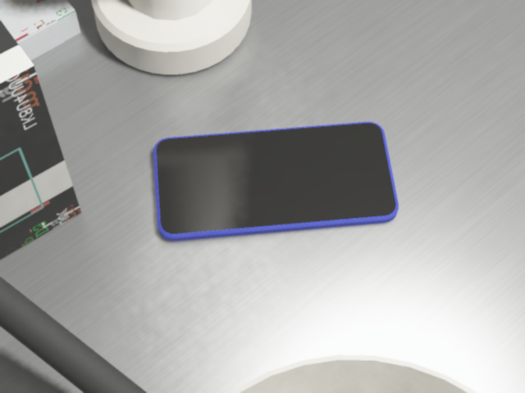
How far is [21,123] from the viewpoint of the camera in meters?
0.527

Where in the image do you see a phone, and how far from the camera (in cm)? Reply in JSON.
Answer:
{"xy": [273, 181], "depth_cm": 64.7}

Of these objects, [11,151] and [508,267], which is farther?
[508,267]

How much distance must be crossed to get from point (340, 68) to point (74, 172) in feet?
0.676

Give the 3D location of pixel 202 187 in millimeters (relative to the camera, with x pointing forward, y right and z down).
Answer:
(643, -40, -6)

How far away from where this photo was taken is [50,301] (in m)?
0.612

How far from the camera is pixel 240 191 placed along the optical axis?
0.642m

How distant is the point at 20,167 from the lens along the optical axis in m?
0.559

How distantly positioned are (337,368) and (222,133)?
196 millimetres

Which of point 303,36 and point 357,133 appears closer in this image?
point 357,133

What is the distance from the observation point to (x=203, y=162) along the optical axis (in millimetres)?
653

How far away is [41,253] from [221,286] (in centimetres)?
12.1

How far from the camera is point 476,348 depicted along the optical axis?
0.601 metres

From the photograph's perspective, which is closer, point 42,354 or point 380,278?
point 42,354

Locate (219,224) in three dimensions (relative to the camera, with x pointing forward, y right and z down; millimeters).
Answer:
(630, -28, 19)

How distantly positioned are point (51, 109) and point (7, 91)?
0.601ft

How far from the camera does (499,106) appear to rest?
2.260 ft

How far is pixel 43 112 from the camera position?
20.92 inches
